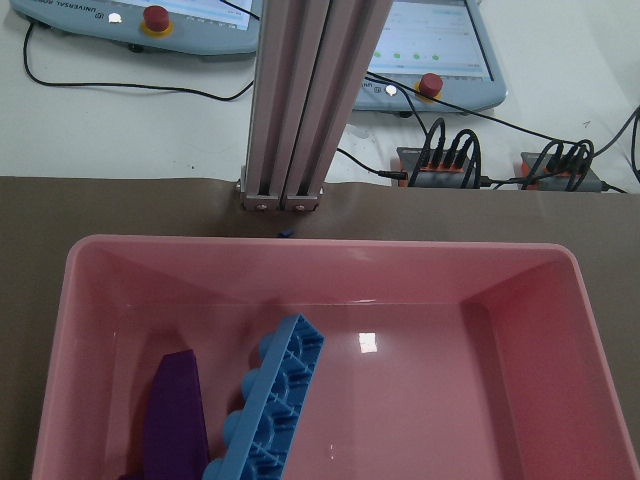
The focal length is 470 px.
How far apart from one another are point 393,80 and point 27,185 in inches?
17.34

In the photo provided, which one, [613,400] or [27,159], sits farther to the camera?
[27,159]

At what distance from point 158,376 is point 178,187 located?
16.0 centimetres

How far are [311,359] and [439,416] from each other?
115 millimetres

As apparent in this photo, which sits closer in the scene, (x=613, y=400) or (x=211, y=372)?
(x=613, y=400)

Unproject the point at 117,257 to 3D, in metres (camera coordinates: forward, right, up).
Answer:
(0.280, -0.122, -0.009)

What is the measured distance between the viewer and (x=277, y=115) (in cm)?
30.2

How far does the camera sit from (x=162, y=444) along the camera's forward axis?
0.949 feet

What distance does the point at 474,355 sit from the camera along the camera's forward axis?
38.7 centimetres

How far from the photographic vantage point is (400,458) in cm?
34.2

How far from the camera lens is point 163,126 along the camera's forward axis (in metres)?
0.551

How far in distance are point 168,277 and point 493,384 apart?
26.9 cm

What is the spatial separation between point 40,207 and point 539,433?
42.2 cm

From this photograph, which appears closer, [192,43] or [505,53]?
[192,43]

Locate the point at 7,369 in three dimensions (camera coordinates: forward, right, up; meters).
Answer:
(0.317, -0.214, -0.087)

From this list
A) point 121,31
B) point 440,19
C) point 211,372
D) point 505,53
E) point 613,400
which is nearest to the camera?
point 613,400

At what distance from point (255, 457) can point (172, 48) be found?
0.496 metres

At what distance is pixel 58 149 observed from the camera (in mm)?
512

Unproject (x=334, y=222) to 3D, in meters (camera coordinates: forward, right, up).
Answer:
(0.413, 0.012, 0.018)

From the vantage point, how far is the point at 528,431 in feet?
1.171

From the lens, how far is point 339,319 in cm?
37.8

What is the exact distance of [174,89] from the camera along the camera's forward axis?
22.68 inches

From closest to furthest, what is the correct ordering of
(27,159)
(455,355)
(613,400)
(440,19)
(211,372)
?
(613,400) < (211,372) < (455,355) < (27,159) < (440,19)
